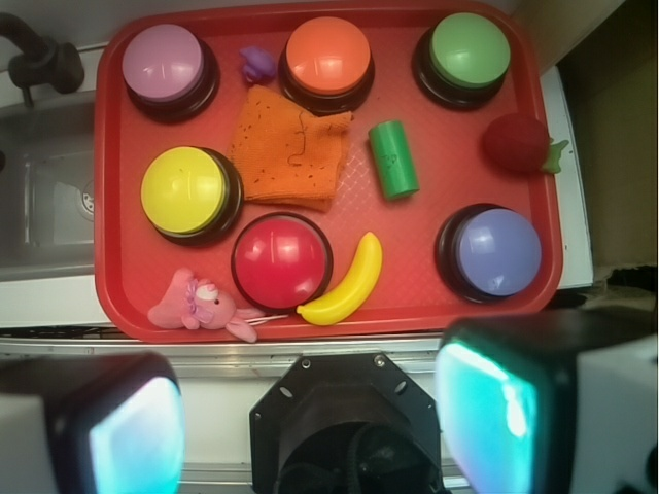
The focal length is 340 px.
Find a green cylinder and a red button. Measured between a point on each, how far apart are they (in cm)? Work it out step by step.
Green cylinder: pixel (393, 160), depth ≈ 28.2 cm
Red button: pixel (280, 260), depth ≈ 27.5 cm
Difference across the image ≈ 12.6 cm
Depth difference = 28.2 - 27.5 = 0.7 cm
Distance = √(difference across the image² + depth difference²) = √(12.6² + 0.7²) = 12.6 cm
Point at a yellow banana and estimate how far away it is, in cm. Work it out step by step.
Pixel: (346, 282)
Edge pixels: (312, 324), (382, 249)
Size in the image = √((382 - 312)² + (324 - 249)²) = 103 px
Physical size ≈ 8.6 cm
Depth = focal length × physical size / size in the image = 340 × 8.6 / 103 = 28.4 cm
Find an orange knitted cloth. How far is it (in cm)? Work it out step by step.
Pixel: (288, 155)
Edge pixels: (233, 137), (341, 170)
Size in the image = √((341 - 233)² + (170 - 137)²) = 113 px
Physical size ≈ 10.1 cm
Depth = focal length × physical size / size in the image = 340 × 10.1 / 113 = 30.4 cm
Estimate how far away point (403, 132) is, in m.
0.285
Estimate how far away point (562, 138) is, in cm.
31.3
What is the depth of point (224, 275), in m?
0.302
